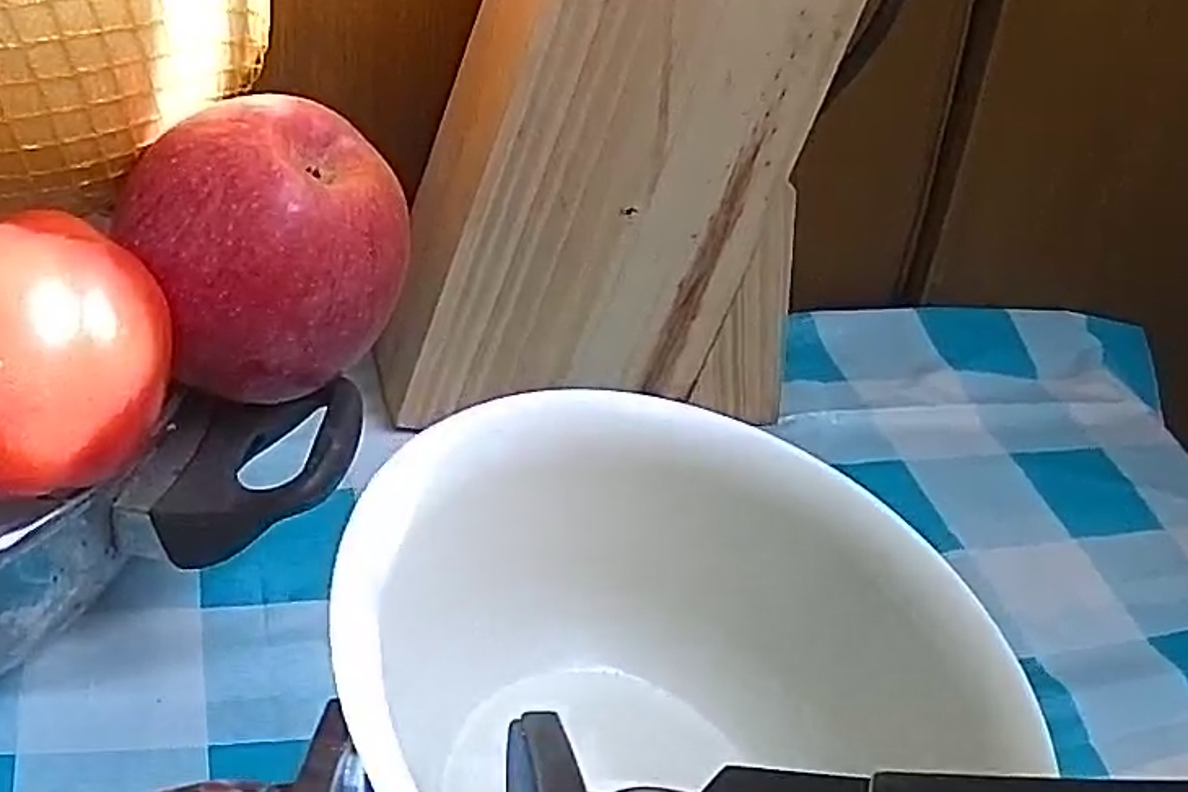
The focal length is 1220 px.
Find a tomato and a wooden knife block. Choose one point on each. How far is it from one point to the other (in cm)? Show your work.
Tomato: at (30, 340), depth ~ 24.7 cm
Wooden knife block: at (653, 46), depth ~ 37.8 cm
Gap in the image plane ~ 19.0 cm
Depth gap = 37.8 - 24.7 = 13.1 cm
Total distance = sqrt(gap in the image plane**2 + depth gap**2) = sqrt(19.0**2 + 13.1**2) = 23.1 cm
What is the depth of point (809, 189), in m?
0.512
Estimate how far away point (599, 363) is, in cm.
45.2
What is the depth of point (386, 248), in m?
0.320
